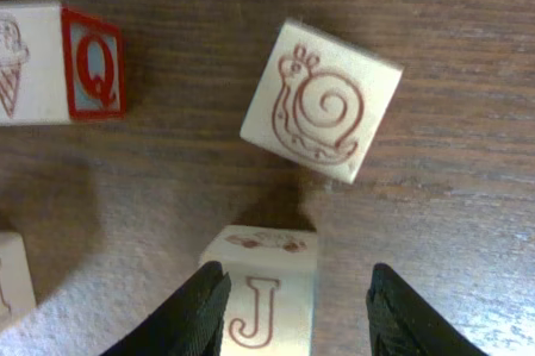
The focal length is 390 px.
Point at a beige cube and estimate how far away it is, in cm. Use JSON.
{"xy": [325, 88], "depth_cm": 9.2}
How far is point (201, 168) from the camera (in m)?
0.129
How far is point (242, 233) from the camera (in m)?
0.121
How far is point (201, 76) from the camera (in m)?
0.126
